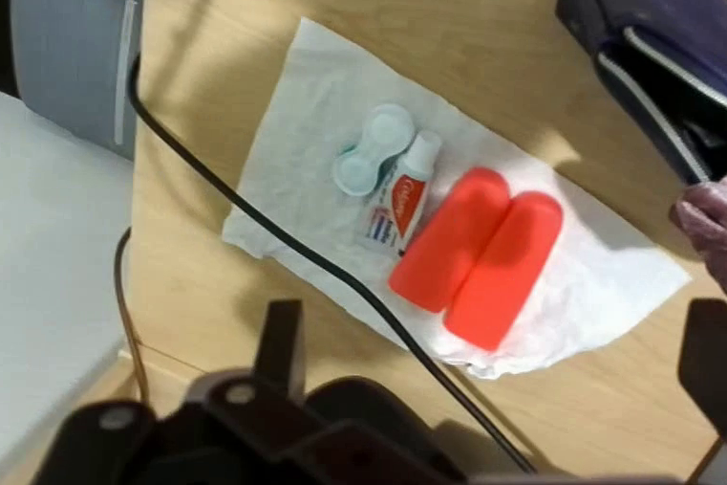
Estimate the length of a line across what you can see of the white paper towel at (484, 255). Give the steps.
True size: about 26.7 cm
Opposite edges: (270, 104), (607, 342)
Size in the image = sqrt((607 - 270)^2 + (342 - 104)^2) = 413 px
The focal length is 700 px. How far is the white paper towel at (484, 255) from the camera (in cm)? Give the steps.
Depth = focal length * true size / size in the image = 700 * 26.7 / 413 = 45.3 cm
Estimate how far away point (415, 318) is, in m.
0.497
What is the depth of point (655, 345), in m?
0.460
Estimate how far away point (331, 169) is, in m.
0.464
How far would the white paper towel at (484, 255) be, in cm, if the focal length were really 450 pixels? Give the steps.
Depth = focal length * true size / size in the image = 450 * 26.7 / 413 = 29.1 cm
